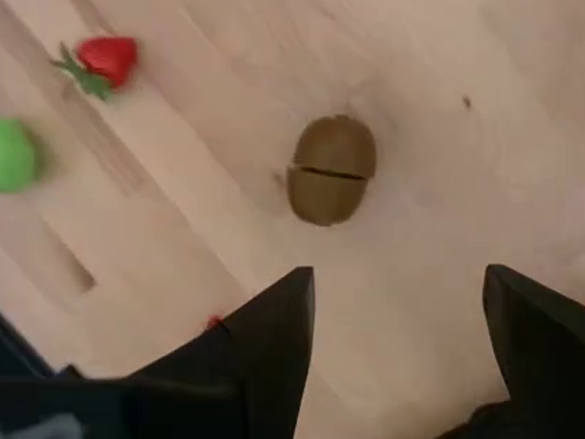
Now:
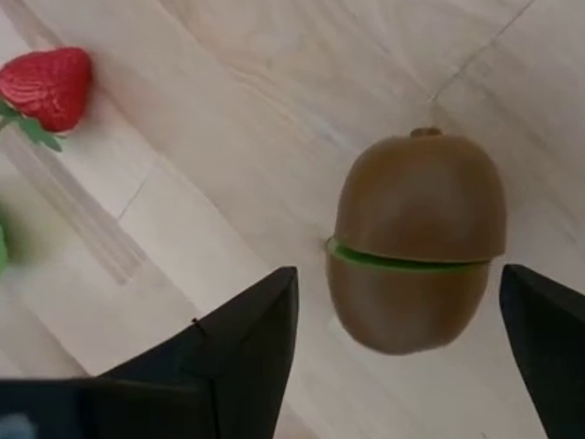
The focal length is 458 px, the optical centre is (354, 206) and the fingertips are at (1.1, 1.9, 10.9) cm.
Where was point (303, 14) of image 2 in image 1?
[281, 45]
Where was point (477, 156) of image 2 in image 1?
[366, 132]
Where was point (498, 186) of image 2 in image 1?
[374, 147]
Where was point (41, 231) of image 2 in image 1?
[66, 157]
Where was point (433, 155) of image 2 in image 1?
[345, 129]
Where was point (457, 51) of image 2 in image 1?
[360, 77]
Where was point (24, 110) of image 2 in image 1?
[100, 72]
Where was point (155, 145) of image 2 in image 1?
[174, 106]
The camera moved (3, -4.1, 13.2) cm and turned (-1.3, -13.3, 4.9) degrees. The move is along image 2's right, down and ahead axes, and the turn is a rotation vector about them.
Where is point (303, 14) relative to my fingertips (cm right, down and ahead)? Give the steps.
In image 1: (281, 45)
Lens distortion: small
Corrected for the turn = (281, 45) rotated by (1.3, 13.3, -4.9) degrees = (374, 38)
Shift in x = 374 − 303 = 71 px
Pixels from centre = 374 − 354 = 20 px
Depth = (focal length × move right − pixels from centre × move ahead) / shift = (458 × 3 − 20 × 13.2) / 71 = (1374 − 264) / 71 = 1110 / 71 = 15.6 cm
Right of the camera = (x − centre x) × depth / focal length = (303 − 354) × 15.6 / 458 = -1.7 cm
Down from the camera = (y − centre y) × depth / focal length = (14 − 206) × 15.6 / 458 = -6.5 cm
From the fingertips = (right, down, depth) − fingertips = (-1.7, -6.5, 15.6) − (1.1, 1.9, 10.9) = (-2.8, -8.4, 4.7) cm
Between the fingers? no
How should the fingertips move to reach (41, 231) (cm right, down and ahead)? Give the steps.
In image 1: (66, 157)
Lens distortion: small
Corrected for the turn = (66, 157) rotated by (1.3, 13.3, -4.9) degrees = (194, 170)
Shift in x = 194 − 41 = 153 px
Pixels from centre = 194 − 354 = -160 px
Depth = (focal length × move right − pixels from centre × move ahead) / shift = (458 × 3 − (-160) × 13.2) / 153 = (1374 − (-2112)) / 153 = 3486 / 153 = 22.8 cm
Right of the camera ≈ -15.8 cm
Down from the camera ≈ 1.2 cm
From the fingertips = (right, down, depth) − fingertips = (-15.8, 1.2, 22.8) − (1.1, 1.9, 10.9) = (-16.9, -0.7, 11.9) cm
Between the fingers? no
